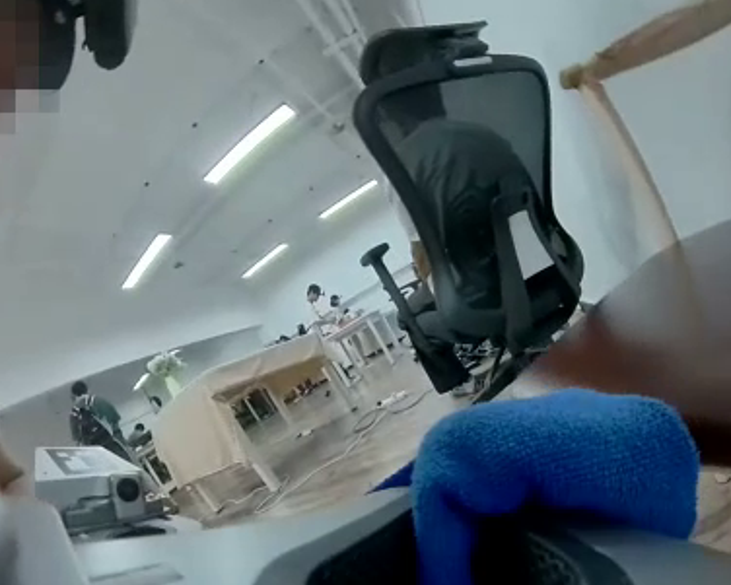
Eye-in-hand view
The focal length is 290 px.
Query: Is the spot at column 595, row 416 in front of the spot at column 448, row 356, as seen from the camera? (yes/no)
Result: yes
Query: Give the depth of the spot at column 265, row 325 relative to the camera. (Unit: m)
Result: 6.05
Query: How much further from the lens than the spot at column 315, row 107 is the spot at column 312, row 160? (Unit: m)
Result: 0.98
